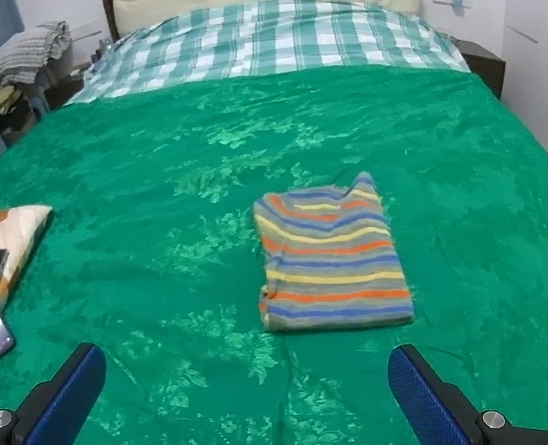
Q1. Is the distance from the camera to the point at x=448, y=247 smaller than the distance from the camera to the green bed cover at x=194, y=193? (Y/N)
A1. Y.

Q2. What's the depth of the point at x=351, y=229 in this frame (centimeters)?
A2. 52

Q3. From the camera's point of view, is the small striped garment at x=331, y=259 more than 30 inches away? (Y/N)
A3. N.

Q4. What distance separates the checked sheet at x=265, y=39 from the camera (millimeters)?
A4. 1346

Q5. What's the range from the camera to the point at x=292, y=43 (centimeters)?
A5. 131

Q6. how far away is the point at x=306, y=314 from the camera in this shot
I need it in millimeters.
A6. 418

